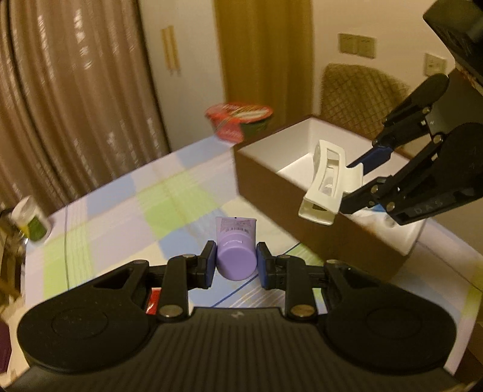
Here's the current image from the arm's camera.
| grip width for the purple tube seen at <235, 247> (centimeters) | 2.5 |
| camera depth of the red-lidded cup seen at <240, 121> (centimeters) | 56.0 |
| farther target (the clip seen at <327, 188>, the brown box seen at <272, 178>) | brown box |
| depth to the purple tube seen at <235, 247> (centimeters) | 13.8 |
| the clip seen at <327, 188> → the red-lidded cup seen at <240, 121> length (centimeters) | 41.8 |
